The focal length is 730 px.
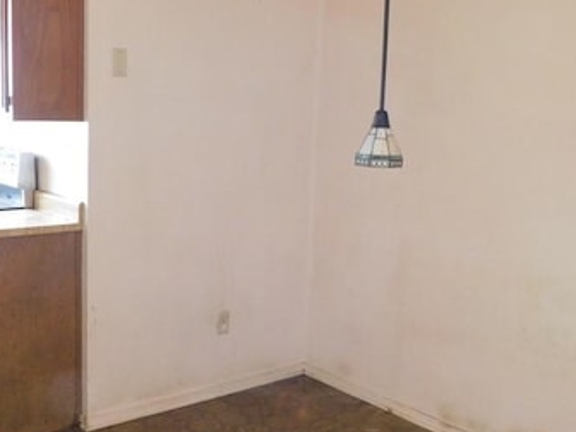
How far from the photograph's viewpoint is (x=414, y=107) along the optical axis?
311 cm

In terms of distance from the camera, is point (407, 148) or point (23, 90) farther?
point (407, 148)

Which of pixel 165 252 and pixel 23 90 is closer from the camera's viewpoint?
pixel 23 90

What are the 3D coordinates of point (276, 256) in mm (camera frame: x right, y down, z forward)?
(-58, 191, 3503)

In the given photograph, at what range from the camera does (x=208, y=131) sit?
3149 mm

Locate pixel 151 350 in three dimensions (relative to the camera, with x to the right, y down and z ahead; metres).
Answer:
(-0.59, 0.58, 3.11)

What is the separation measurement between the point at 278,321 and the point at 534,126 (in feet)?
4.89

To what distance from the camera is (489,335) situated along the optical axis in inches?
116

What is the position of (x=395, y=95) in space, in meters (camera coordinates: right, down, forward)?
(0.45, -0.51, 3.17)

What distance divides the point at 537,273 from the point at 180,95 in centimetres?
154

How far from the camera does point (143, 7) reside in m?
2.88

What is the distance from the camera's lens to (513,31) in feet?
9.11

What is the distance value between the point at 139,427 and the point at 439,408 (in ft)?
4.09

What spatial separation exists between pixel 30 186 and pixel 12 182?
0.09 meters

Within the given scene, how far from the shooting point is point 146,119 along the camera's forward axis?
2.94m

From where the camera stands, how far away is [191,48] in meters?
3.05

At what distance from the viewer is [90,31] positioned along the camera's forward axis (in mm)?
2746

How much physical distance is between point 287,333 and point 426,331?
745 millimetres

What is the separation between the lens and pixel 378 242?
3311 mm

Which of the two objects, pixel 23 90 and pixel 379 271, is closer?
pixel 23 90

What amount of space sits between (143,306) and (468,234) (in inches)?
53.2
